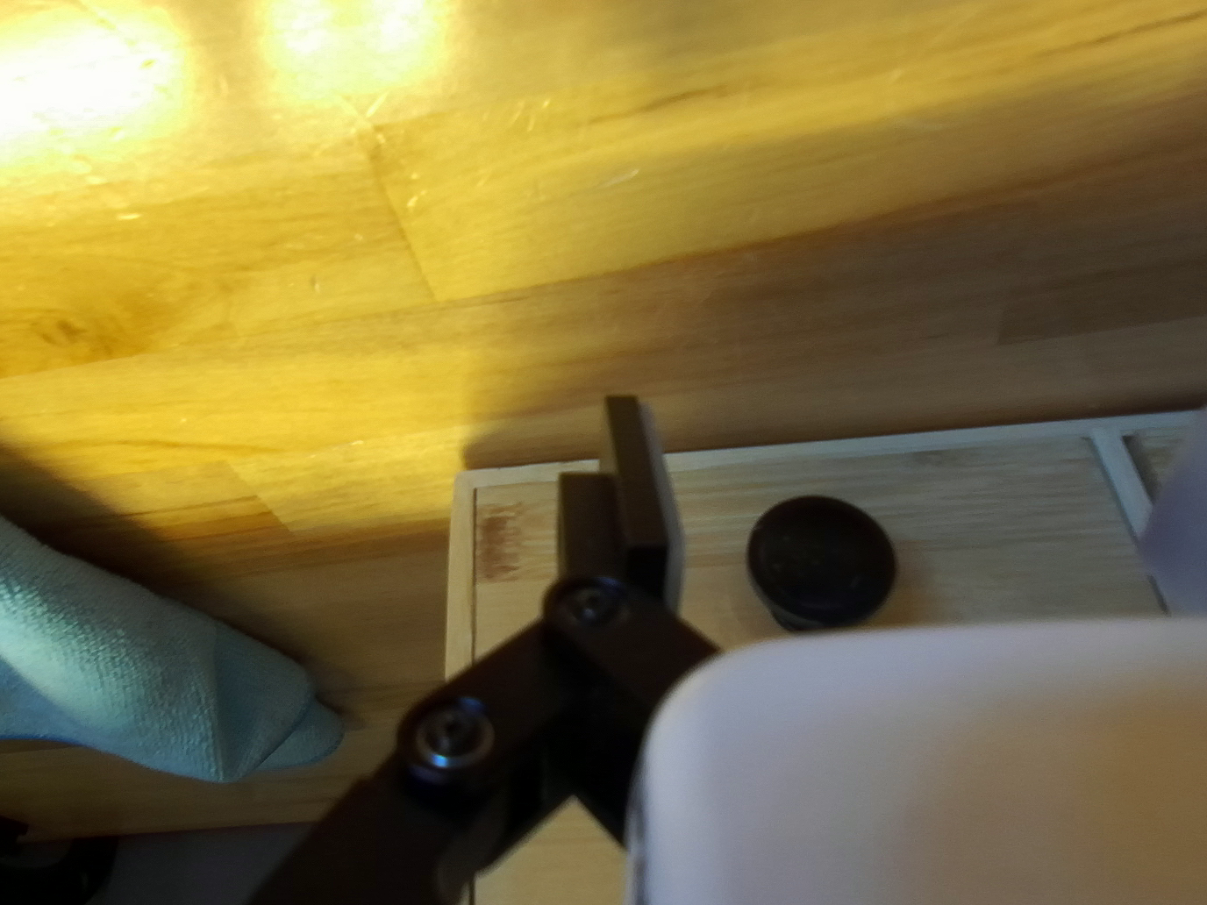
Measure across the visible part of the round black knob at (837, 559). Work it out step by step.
Real size ≈ 3.0 cm
Endpoints: (747, 566), (894, 556)
Size in pixels = √((894 - 747)² + (566 - 556)²) = 147 px
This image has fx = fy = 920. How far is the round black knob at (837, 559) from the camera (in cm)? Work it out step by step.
Distance from the camera = focal length × real size / size in pixels = 920 × 3.0 / 147 = 18.8 cm
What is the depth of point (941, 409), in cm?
23.3
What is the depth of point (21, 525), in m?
0.276
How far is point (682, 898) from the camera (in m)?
0.061
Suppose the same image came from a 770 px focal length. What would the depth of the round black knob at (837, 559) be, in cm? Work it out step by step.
Distance from the camera = focal length × real size / size in pixels = 770 × 3.0 / 147 = 15.7 cm
